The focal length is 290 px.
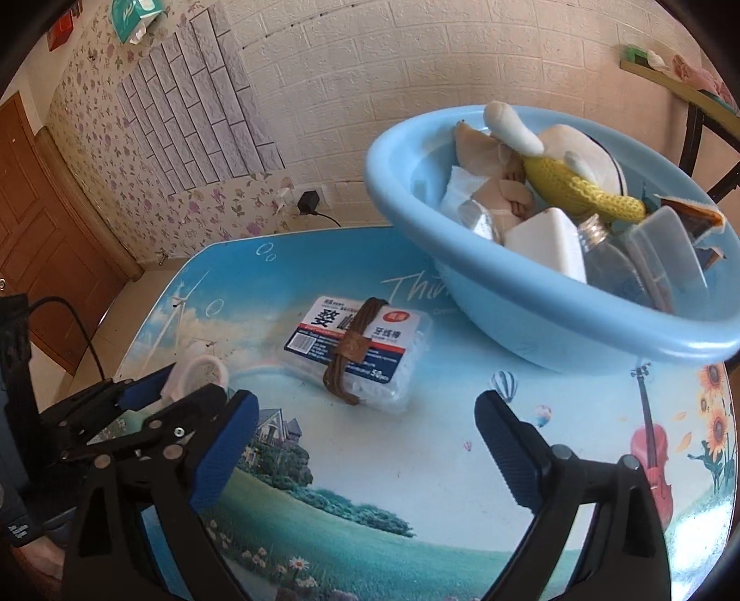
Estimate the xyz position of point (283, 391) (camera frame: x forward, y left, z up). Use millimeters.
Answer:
(168, 52, -50)

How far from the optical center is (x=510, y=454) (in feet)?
0.244

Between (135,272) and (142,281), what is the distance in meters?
0.111

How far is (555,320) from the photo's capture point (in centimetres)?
6.0

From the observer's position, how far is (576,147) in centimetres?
11.1

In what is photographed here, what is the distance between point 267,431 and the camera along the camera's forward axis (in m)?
0.152

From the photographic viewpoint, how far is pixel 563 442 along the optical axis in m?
0.110

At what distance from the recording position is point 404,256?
22.2 centimetres

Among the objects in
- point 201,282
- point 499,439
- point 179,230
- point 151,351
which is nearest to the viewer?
point 499,439

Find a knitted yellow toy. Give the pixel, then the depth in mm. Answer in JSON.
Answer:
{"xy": [578, 186], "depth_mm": 109}

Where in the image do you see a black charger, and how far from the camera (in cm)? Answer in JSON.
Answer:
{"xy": [307, 202], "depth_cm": 75.7}

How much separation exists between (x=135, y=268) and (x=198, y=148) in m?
1.343

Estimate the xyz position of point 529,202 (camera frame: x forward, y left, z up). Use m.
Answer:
(0.152, -0.105, 0.071)

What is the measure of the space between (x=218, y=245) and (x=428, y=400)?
0.311 m

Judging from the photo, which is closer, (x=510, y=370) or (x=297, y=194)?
(x=510, y=370)

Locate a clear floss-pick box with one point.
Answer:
(391, 356)

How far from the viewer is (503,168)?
158 millimetres

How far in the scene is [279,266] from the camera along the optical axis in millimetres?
253

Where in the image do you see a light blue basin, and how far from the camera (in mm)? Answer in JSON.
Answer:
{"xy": [531, 295], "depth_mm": 61}

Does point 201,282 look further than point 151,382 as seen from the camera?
Yes

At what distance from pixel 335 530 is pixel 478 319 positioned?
132 millimetres
